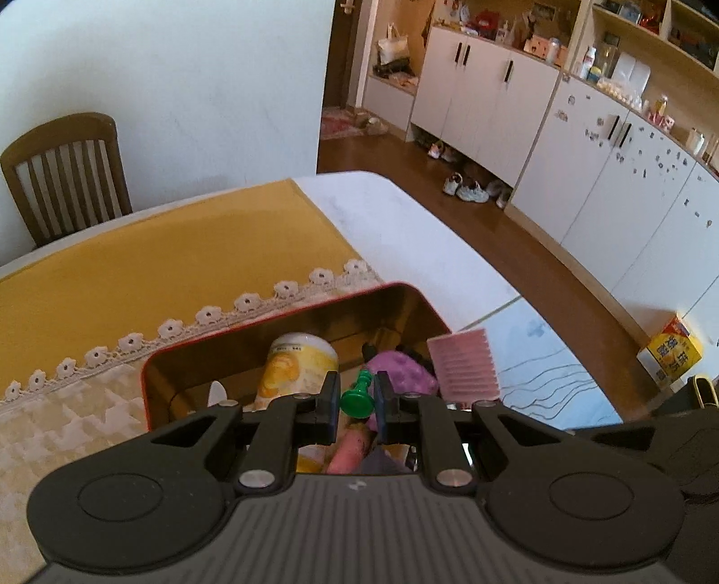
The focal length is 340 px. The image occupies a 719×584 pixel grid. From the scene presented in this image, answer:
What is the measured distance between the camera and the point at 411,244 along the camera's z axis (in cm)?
36.1

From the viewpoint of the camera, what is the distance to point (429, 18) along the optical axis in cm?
167.1

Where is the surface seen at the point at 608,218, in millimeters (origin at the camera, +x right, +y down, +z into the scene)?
(1288, -415, 1328)

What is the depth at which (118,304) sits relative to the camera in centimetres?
24.7

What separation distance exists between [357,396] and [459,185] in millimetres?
2021

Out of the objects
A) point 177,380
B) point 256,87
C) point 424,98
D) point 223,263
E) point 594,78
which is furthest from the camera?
point 424,98

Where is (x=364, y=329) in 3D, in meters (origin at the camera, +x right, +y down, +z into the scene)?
(0.006, 0.021, 0.244)

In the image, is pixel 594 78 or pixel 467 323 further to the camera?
pixel 594 78

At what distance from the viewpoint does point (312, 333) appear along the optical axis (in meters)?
0.220

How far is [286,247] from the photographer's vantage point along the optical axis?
324mm

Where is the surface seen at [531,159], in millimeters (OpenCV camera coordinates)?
(981, -789, 1588)

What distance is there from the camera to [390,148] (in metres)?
2.302

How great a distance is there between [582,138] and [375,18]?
1.898m

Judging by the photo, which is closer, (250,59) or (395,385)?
(395,385)

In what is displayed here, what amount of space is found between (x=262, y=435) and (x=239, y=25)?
3.485 feet

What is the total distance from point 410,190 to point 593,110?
117.2 cm

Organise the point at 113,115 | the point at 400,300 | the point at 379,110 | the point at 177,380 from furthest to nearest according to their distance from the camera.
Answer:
1. the point at 379,110
2. the point at 113,115
3. the point at 400,300
4. the point at 177,380

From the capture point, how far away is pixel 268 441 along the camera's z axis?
0.244 feet

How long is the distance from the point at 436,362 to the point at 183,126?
101.7cm

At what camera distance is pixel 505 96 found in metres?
1.537

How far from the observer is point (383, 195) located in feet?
1.371

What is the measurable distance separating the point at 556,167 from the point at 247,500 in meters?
1.948

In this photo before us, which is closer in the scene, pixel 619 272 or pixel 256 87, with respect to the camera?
pixel 256 87
